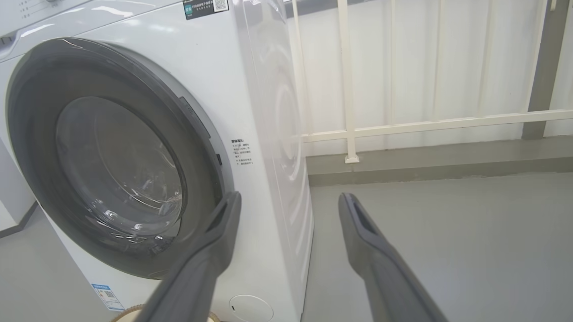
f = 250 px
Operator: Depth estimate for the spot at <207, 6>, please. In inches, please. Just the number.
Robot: 14
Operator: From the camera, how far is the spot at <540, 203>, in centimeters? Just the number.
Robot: 89
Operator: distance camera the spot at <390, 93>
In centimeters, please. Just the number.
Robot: 130
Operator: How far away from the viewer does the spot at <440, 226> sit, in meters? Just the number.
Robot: 0.87
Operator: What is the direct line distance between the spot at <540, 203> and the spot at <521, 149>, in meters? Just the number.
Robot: 0.42
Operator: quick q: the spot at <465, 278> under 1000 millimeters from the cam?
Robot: Yes.
